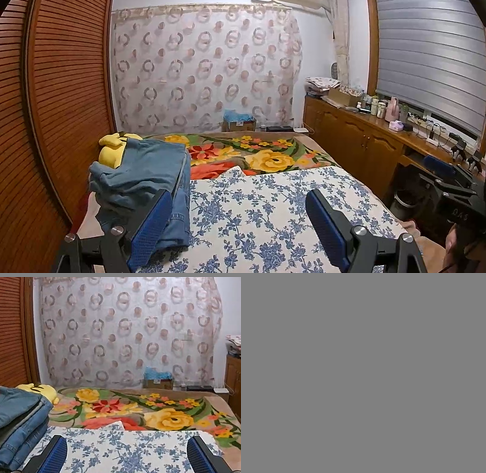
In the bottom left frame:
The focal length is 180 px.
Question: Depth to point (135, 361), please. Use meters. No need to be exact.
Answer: 2.22 meters

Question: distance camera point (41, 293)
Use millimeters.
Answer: 2190 millimeters

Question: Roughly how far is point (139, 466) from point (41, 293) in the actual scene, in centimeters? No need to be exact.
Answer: 254 centimeters

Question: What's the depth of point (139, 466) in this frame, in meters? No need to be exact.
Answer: 0.34 meters

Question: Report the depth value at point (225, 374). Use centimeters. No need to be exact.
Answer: 209 centimeters

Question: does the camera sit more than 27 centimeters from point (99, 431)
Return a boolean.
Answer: true

